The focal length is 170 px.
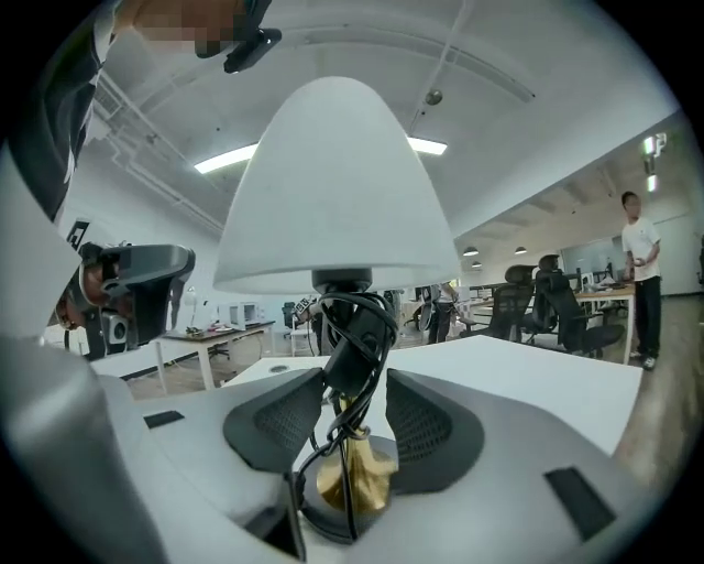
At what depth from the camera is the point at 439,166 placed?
276.0 centimetres

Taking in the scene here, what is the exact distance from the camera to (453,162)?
2575 millimetres

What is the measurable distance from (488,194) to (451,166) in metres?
1.03

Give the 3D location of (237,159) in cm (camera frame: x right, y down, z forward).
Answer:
(-140.4, -149.9, 149.1)

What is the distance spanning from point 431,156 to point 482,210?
1381 millimetres

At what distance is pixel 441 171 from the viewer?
288.0 cm

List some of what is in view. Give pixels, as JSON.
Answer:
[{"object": "black cord", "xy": [359, 329]}]

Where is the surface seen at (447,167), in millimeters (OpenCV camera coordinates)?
(1944, -2370, 2755)

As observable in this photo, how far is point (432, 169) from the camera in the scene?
9.328 ft

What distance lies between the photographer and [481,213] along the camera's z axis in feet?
8.19

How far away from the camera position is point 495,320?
1.09 m

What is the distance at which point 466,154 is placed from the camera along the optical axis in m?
2.32

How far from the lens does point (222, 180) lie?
2.51 m
